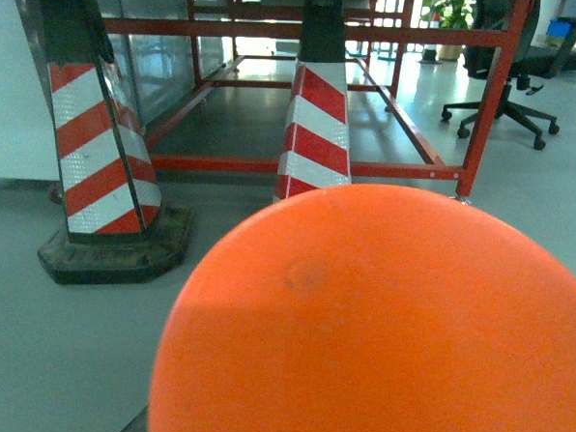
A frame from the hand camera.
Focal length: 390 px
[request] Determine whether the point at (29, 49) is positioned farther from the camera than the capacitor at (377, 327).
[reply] Yes.
